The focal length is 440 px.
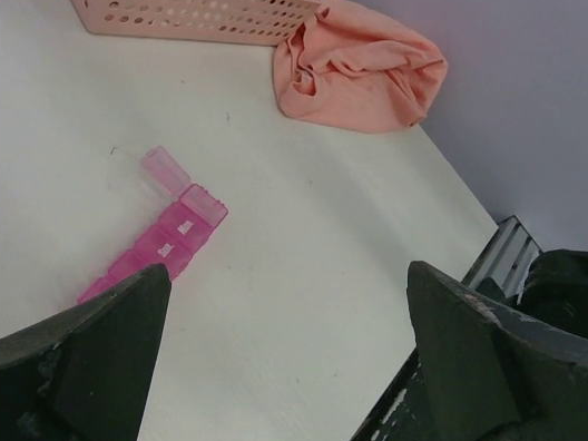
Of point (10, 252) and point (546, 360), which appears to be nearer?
point (546, 360)

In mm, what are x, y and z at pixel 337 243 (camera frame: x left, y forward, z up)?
(-46, 459, -24)

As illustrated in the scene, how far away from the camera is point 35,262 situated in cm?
28.3

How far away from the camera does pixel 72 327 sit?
0.295ft

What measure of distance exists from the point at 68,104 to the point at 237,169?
157 millimetres

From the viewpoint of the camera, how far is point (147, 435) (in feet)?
0.892

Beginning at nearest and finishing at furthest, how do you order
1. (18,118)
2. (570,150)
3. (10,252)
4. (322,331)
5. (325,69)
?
(10,252), (18,118), (322,331), (325,69), (570,150)

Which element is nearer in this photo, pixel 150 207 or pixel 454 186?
pixel 150 207

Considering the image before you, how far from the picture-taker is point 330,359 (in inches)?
15.01

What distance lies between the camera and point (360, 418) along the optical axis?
36.9 cm

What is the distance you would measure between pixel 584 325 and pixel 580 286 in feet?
0.128

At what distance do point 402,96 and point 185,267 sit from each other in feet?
1.529

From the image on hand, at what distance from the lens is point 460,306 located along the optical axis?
0.102 m

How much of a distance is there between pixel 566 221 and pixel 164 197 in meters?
0.639

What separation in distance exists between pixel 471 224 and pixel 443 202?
5.9 cm

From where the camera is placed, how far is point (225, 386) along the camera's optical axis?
31.6 centimetres

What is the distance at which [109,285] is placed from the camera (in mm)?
282

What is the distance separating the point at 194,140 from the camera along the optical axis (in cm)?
41.4

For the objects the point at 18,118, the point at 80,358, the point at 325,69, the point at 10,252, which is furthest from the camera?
the point at 325,69

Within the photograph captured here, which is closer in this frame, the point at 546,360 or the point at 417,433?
the point at 546,360

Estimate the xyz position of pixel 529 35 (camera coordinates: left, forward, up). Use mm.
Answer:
(-345, 628, 272)

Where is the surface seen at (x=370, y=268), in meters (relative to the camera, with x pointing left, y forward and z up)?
(-0.082, 0.468, -0.052)

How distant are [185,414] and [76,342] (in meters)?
0.233
